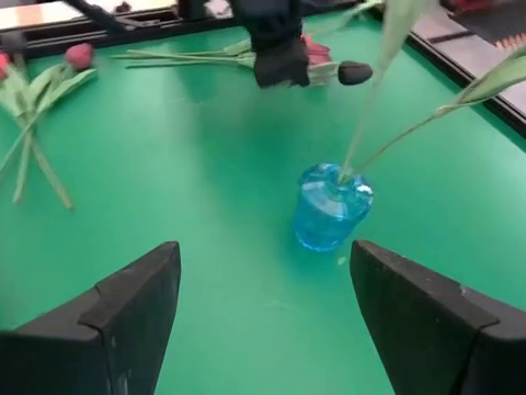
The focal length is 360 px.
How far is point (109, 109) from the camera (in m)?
0.513
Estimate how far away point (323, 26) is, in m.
0.683
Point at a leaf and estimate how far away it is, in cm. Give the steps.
Pixel: (68, 86)
Endpoints: (37, 108), (91, 69)
Apparent size = sqrt((91 - 37)^2 + (108 - 69)^2) = 67 px
Physical size ≈ 10.2 cm
Depth = focal length * physical size / apparent size = 360 * 10.2 / 67 = 54.8 cm
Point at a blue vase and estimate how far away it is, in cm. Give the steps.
Pixel: (333, 204)
Endpoints: (300, 196), (357, 222)
Apparent size = sqrt((357 - 300)^2 + (222 - 196)^2) = 63 px
Physical size ≈ 5.8 cm
Depth = focal length * physical size / apparent size = 360 * 5.8 / 63 = 33.1 cm
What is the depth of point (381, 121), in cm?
52.9
